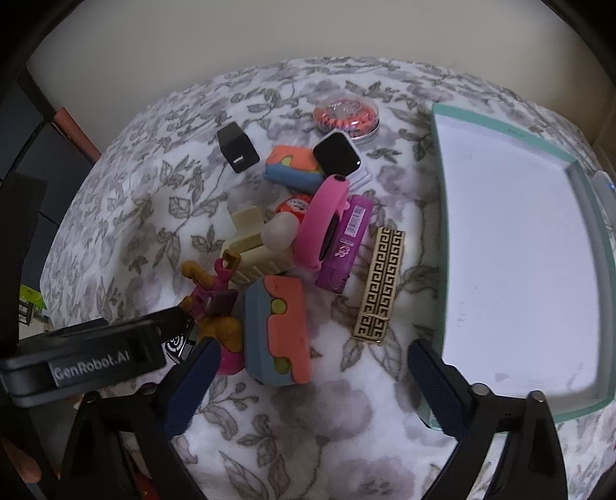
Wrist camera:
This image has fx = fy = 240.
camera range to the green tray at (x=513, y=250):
14.5 cm
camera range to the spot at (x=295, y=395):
14.7 cm
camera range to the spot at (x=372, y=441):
12.5 cm
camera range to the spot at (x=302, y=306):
15.5 cm
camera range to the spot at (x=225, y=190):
23.0 cm
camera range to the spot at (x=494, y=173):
17.2 cm
